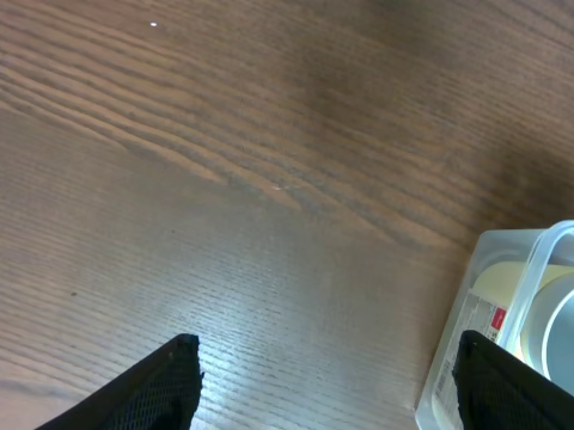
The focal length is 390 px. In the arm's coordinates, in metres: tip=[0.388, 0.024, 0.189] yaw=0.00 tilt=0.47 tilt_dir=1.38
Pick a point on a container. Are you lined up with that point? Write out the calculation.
Container: at (523, 257)
Going straight down, the gripper lands at: (292, 260)
Error right in the picture ≈ 0.130 m
Error up in the picture ≈ 0.011 m
Picture right, in the arm's axes = (cos(yaw), sin(yaw)) = (cos(0.00), sin(0.00)) = (1.000, 0.000)
Picture up, in the arm's axes = (-sin(yaw), cos(yaw)) = (0.000, 1.000)
Move = error right * picture right + error up * picture up = 0.130 * (1.000, 0.000) + 0.011 * (0.000, 1.000) = (0.130, 0.011) m
Target = tip + move = (0.388, 0.024) + (0.130, 0.011) = (0.518, 0.035) m
Length of the move = sqrt(0.130^2 + 0.011^2) = 0.130 m
Lined up (within 0.02 m)? 0.130 >= 0.02, so no
